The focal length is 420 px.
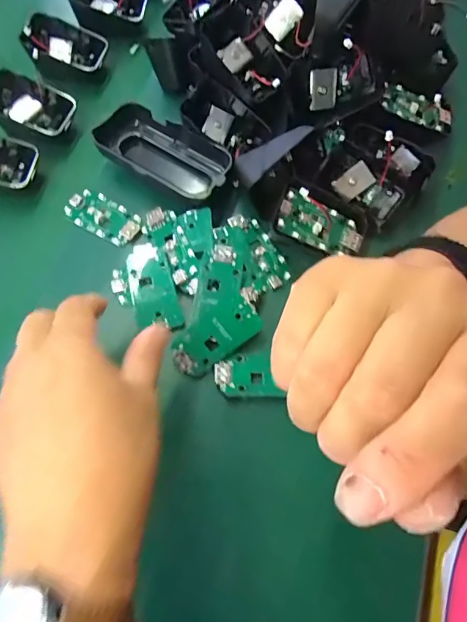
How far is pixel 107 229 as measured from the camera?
0.327 m

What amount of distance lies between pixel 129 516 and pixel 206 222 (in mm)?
210

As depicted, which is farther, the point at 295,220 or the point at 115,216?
the point at 115,216

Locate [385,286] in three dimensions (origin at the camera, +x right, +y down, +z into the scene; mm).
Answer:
(48, -8, 134)

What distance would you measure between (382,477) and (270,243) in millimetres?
238

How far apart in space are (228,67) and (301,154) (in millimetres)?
86

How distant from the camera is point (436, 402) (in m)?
0.102

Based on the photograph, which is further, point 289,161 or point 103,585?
point 289,161

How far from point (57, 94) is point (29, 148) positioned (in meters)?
0.061

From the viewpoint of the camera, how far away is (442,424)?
0.099 m

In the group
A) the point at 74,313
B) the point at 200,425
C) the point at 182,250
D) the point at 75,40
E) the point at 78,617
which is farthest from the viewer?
the point at 75,40

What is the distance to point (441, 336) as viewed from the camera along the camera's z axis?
0.389 ft

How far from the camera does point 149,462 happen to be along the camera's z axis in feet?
0.596

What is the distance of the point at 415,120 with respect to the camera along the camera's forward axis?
34.0cm

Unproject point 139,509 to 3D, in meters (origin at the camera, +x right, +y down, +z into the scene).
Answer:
(-0.037, 0.078, 0.168)

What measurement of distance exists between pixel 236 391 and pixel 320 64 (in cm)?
25.0

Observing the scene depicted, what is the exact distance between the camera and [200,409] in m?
0.278

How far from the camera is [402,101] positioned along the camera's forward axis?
0.340 metres

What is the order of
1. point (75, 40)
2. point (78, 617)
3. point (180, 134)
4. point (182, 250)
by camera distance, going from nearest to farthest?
point (78, 617) → point (182, 250) → point (180, 134) → point (75, 40)

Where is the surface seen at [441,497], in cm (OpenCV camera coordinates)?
(4.9, 4.4, 10.0)

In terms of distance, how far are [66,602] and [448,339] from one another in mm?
144

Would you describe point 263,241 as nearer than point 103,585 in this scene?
No

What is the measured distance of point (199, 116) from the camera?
12.87 inches
